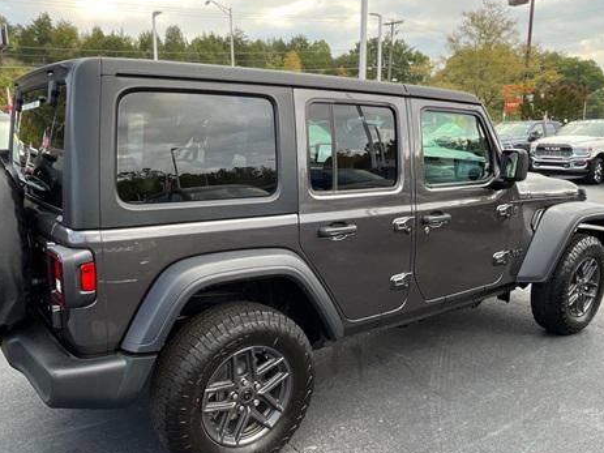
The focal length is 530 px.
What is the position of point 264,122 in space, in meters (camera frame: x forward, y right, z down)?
(2.56, -0.18, -0.50)

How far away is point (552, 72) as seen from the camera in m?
35.0

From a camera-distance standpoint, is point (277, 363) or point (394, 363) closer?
point (277, 363)

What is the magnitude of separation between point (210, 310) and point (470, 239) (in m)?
1.87

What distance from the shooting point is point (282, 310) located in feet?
9.54

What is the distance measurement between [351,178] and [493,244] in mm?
1351

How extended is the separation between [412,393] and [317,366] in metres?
0.71

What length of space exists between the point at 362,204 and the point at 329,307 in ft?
1.93

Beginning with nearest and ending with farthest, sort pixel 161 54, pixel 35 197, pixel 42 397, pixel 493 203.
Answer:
pixel 42 397, pixel 35 197, pixel 493 203, pixel 161 54

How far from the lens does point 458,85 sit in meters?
32.2

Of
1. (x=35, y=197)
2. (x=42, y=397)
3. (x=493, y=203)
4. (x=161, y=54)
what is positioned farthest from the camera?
(x=161, y=54)

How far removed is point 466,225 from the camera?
11.2 ft

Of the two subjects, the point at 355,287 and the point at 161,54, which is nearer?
the point at 355,287

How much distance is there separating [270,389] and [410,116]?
176cm

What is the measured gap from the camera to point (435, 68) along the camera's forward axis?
1338 inches

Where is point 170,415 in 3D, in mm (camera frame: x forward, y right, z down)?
(2211, -565, 811)

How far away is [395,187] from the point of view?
3.06 meters

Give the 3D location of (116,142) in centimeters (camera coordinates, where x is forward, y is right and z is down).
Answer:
(214, -75, -34)

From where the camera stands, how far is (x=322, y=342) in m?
3.07

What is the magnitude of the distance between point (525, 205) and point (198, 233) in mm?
2611

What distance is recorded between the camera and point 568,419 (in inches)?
118

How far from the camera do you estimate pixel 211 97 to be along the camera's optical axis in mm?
2400

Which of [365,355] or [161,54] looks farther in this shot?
[161,54]
